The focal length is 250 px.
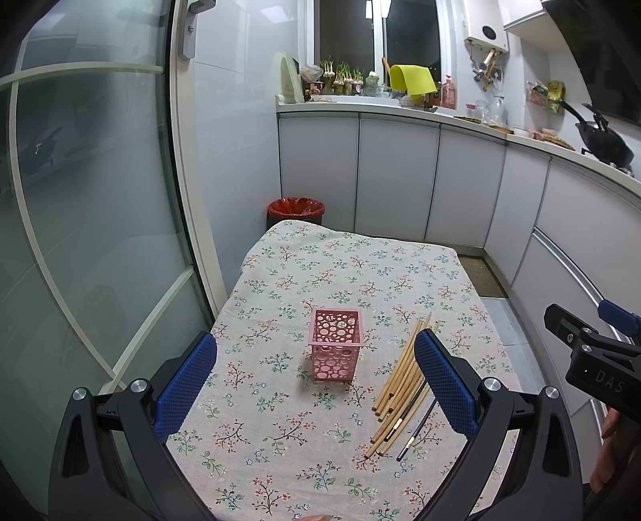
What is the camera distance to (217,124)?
0.61 meters

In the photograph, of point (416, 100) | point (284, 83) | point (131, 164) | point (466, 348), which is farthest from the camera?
point (416, 100)

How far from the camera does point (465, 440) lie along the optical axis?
10.01 inches

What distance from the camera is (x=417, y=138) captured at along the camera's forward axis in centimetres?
101.3

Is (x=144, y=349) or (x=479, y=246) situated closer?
(x=144, y=349)

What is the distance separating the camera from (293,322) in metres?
0.50

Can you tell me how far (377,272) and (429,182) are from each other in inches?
30.55

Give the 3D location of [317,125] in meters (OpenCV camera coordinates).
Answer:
(0.005, -0.681, 1.070)

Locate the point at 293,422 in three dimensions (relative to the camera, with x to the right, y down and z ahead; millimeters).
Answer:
(-34, 235, 314)

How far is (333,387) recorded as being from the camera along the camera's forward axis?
369 mm

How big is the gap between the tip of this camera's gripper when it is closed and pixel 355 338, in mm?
266

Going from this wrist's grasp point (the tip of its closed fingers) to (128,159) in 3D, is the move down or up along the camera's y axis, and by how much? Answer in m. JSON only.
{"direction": "up", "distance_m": 0.179}

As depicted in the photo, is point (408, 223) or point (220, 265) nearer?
point (220, 265)

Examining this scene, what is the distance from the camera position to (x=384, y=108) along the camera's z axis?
95.7 centimetres

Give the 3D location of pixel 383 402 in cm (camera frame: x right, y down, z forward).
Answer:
(10.5, 21.7, 33.4)

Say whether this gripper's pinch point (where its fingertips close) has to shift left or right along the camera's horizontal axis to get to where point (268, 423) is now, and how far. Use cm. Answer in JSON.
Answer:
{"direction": "left", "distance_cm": 7.1}

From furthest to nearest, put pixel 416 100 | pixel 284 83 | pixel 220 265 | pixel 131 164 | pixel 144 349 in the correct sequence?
1. pixel 416 100
2. pixel 284 83
3. pixel 220 265
4. pixel 144 349
5. pixel 131 164

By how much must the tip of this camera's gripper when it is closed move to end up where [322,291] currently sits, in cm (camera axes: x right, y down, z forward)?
(1.6, 2.9, 44.8)

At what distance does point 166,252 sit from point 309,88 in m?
1.59

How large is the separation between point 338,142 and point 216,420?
1.18 m

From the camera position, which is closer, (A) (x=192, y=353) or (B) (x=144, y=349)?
(A) (x=192, y=353)

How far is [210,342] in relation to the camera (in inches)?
4.02

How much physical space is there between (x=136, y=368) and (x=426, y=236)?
138.2 centimetres

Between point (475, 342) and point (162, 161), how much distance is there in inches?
26.63

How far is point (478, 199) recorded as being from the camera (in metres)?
1.10

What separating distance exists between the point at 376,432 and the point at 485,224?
1.33 metres

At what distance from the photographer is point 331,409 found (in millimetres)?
334
